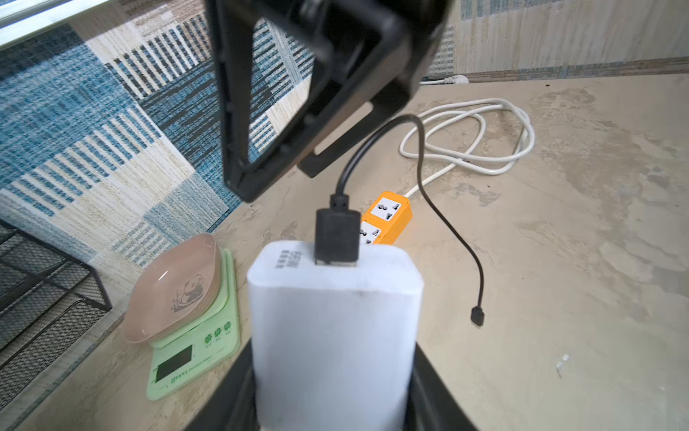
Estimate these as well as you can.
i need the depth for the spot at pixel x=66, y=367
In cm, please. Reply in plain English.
Measured from the camera, the spot at pixel x=66, y=367 is 41.8 cm away.
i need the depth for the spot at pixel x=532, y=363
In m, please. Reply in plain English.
The spot at pixel x=532, y=363 is at a depth of 0.216 m.
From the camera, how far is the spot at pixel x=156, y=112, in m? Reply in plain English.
The camera is separated from the spot at pixel x=156, y=112 by 0.444 m.
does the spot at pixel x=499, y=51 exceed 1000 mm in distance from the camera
no
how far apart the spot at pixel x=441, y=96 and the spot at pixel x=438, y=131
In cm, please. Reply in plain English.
The straight-line distance between the spot at pixel x=441, y=96 and the spot at pixel x=438, y=131 is 13.2 cm.
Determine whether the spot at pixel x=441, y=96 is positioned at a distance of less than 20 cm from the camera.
no
